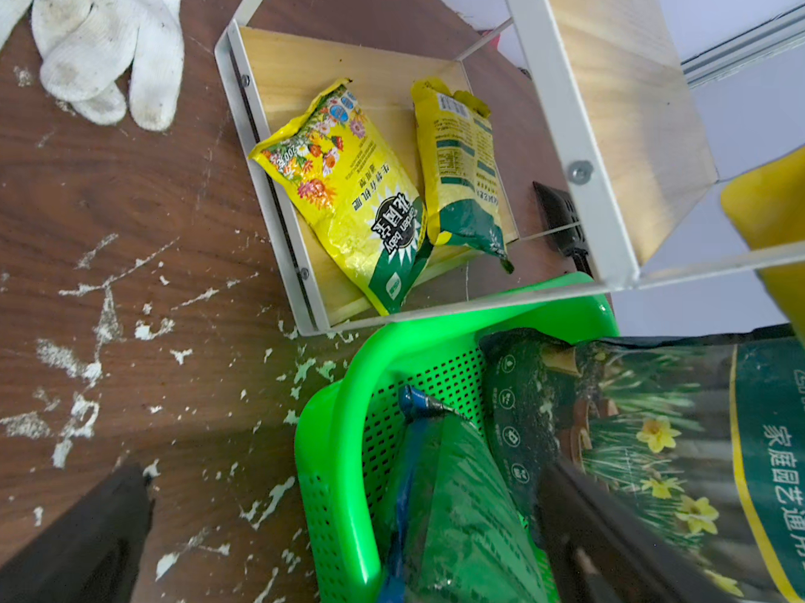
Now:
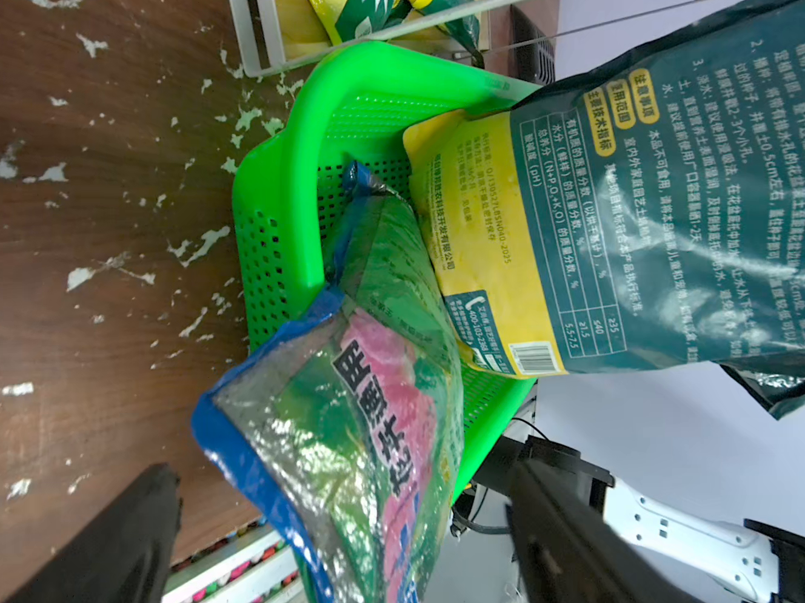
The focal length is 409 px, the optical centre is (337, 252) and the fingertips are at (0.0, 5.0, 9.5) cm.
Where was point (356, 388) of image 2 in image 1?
out of view
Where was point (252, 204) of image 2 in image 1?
[311, 464]
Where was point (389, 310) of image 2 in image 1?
[458, 579]
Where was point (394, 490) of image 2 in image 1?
out of view
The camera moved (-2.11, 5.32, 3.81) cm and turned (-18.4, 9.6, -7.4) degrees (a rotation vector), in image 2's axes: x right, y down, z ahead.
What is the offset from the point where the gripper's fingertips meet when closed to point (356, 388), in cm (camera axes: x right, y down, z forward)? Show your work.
Same point in image 1: out of view, so can't triangulate
Depth: about 13.6 cm
Right of the camera: about 0.6 cm
Down from the camera: about 4.3 cm
Offset = (right, down, depth) - fingertips = (0.6, 4.3, 13.6) - (0.0, 5.0, 9.5) = (0.6, -0.7, 4.1) cm
Would closing now pinch that exact spot? no
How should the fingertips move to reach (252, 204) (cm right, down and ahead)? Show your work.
Same point in image 1: (311, 464)
Lens distortion: small, but non-square pixels can throw off triangulation
Depth: about 21.0 cm
Right of the camera: about -4.4 cm
Down from the camera: about -2.3 cm
Offset = (right, down, depth) - fingertips = (-4.4, -2.3, 21.0) - (0.0, 5.0, 9.5) = (-4.4, -7.3, 11.5) cm
Would closing now pinch that exact spot? no
